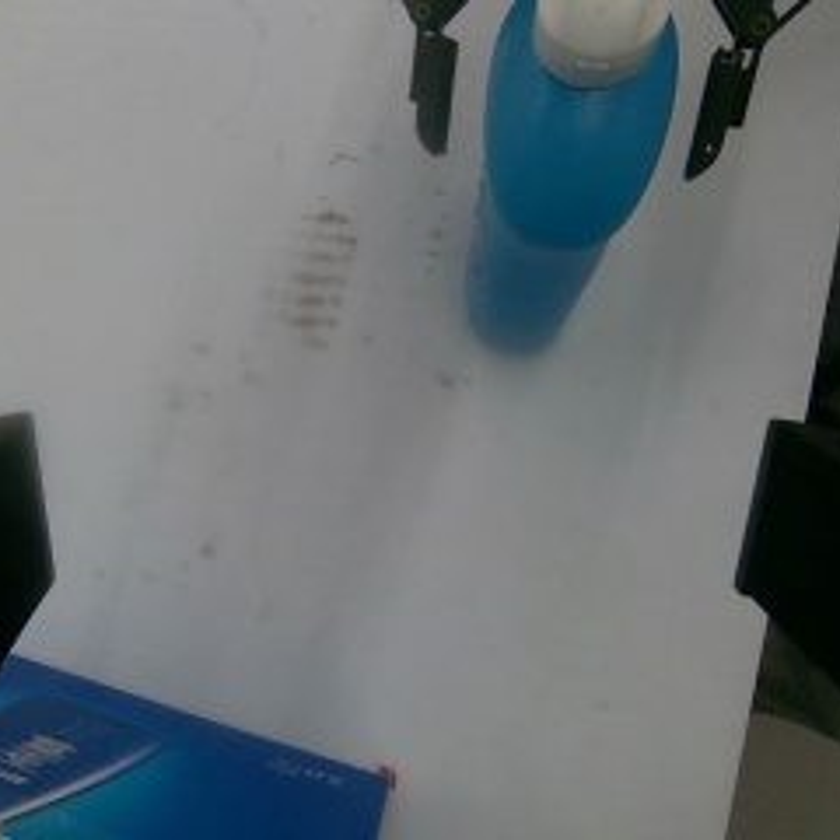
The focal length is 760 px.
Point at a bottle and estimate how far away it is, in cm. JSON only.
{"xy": [586, 64], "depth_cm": 19.9}
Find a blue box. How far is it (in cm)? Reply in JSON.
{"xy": [82, 761], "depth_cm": 27.5}
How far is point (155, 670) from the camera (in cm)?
37.3
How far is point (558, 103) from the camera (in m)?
0.21
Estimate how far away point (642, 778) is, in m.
0.33
